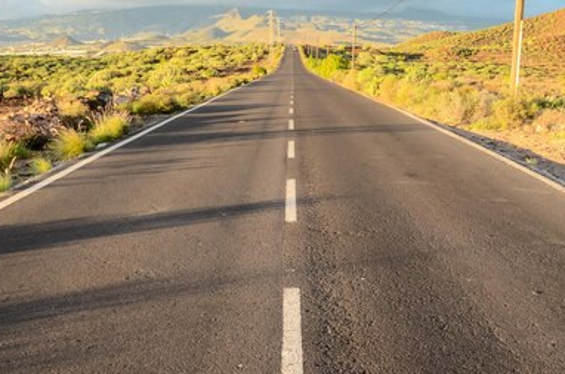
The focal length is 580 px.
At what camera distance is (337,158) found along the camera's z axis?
36.8 ft

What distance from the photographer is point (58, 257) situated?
5657 mm

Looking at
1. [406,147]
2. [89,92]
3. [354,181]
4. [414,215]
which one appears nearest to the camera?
[414,215]

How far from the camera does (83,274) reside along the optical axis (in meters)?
5.21

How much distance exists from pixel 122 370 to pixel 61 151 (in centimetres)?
947

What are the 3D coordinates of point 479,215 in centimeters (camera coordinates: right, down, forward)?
(247, 35, 712)

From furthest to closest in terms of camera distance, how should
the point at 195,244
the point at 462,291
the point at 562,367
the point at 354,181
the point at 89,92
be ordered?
1. the point at 89,92
2. the point at 354,181
3. the point at 195,244
4. the point at 462,291
5. the point at 562,367

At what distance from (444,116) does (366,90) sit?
55.4 feet

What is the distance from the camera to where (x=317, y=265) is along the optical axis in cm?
534

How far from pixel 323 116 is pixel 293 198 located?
12.6m

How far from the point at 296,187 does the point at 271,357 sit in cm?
512

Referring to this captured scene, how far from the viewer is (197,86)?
36.1 m

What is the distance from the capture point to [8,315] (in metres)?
4.36

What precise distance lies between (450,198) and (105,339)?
5386mm

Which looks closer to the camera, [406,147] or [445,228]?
[445,228]

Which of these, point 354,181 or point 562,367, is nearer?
point 562,367

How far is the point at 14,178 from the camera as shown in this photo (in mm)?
9985

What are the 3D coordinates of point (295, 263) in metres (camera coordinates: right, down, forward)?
(0.12, 0.72, 5.38)

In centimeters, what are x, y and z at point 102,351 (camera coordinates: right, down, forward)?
(-119, 109, 382)

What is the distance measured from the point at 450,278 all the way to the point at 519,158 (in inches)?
295

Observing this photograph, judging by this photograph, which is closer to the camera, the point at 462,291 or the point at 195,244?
the point at 462,291

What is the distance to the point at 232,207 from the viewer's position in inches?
295

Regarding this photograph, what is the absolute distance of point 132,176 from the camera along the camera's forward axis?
9586 mm
